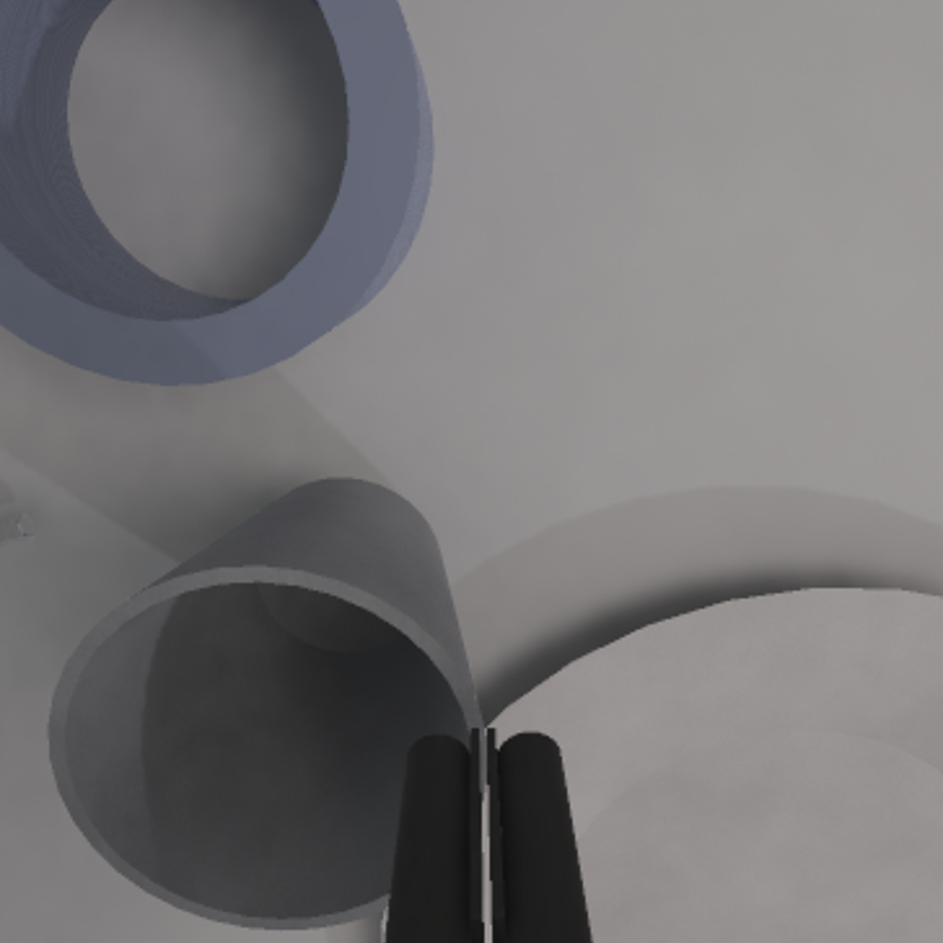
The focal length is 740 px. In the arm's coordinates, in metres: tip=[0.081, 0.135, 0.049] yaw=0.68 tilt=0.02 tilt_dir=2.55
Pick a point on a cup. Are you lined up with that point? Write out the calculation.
Cup: at (268, 711)
Going straight down, the gripper lands at: (480, 519)
Offset right in the picture ≈ -0.056 m
Offset up in the picture ≈ -0.039 m
Picture right, in the arm's axes = (cos(yaw), sin(yaw)) = (cos(0.68), sin(0.68)) = (0.778, 0.629)
Picture up, in the arm's axes = (-sin(yaw), cos(yaw)) = (-0.629, 0.778)
Move = offset right × picture right + offset up × picture up = -0.056 × (0.778, 0.629) + (-0.039) × (-0.629, 0.778) = (-0.019, -0.066) m
New position = tip + move = (0.081, 0.135) + (-0.019, -0.066) = (0.062, 0.069) m
Distance to move = √((-0.019)² + (-0.066)²) = 0.069 m
Lined up (within 0.02 m)? 0.069 ≥ 0.02, so no
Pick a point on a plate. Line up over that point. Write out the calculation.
Plate: at (863, 845)
Going straight down, the gripper lands at: (480, 519)
Offset right in the picture ≈ 0.125 m
Offset up in the picture ≈ -0.117 m
Picture right, in the arm's axes = (cos(yaw), sin(yaw)) = (cos(0.68), sin(0.68)) = (0.778, 0.629)
Picture up, in the arm's axes = (-sin(yaw), cos(yaw)) = (-0.629, 0.778)
Move = offset right × picture right + offset up × picture up = 0.125 × (0.778, 0.629) + (-0.117) × (-0.629, 0.778) = (0.171, -0.012) m
New position = tip + move = (0.081, 0.135) + (0.171, -0.012) = (0.252, 0.123) m
Distance to move = √(0.171² + (-0.012)²) = 0.171 m
Lined up to begin with (within 0.02 m)? 0.171 ≥ 0.02, so no
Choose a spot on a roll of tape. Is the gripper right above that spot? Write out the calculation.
Roll of tape: at (3, 50)
Going straight down, the gripper lands at: (480, 519)
Offset right in the picture ≈ -0.096 m
Offset up in the picture ≈ 0.116 m
Picture right, in the arm's axes = (cos(yaw), sin(yaw)) = (cos(0.68), sin(0.68)) = (0.778, 0.629)
Picture up, in the arm's axes = (-sin(yaw), cos(yaw)) = (-0.629, 0.778)
Move = offset right × picture right + offset up × picture up = -0.096 × (0.778, 0.629) + 0.116 × (-0.629, 0.778) = (-0.148, 0.030) m
New position = tip + move = (0.081, 0.135) + (-0.148, 0.030) = (-0.067, 0.165) m
Distance to move = √((-0.148)² + 0.030²) = 0.151 m
Lined up (within 0.02 m)? 0.151 ≥ 0.02, so no
